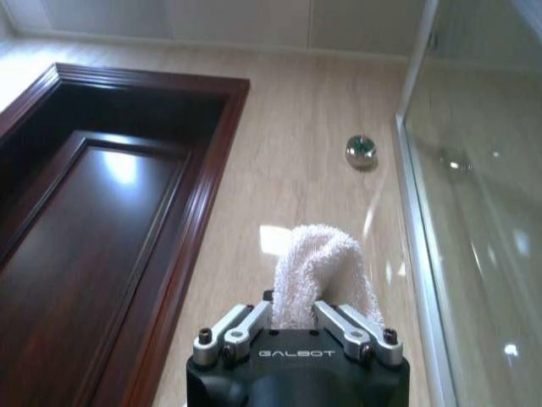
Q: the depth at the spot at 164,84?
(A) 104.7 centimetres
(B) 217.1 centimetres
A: A
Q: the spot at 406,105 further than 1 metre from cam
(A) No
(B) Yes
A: A
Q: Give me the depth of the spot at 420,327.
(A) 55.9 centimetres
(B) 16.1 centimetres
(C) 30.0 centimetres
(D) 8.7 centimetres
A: A
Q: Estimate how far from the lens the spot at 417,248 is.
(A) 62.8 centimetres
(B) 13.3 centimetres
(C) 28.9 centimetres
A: A
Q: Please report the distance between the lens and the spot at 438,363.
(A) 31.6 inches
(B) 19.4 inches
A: B
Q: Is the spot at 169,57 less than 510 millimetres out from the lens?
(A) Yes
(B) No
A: B
